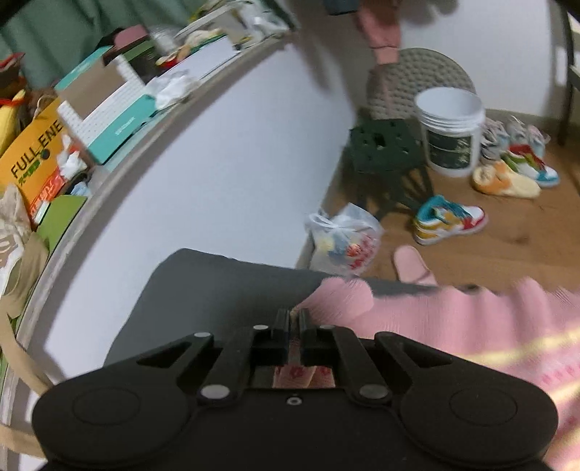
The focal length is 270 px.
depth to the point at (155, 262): 383 millimetres
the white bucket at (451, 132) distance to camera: 660 millimetres
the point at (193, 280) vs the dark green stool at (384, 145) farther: the dark green stool at (384, 145)
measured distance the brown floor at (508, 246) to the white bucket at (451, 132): 375 millimetres
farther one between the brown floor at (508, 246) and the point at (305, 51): the point at (305, 51)
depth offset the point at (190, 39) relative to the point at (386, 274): -238 millimetres
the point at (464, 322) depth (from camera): 164 millimetres
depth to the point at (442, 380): 58 millimetres
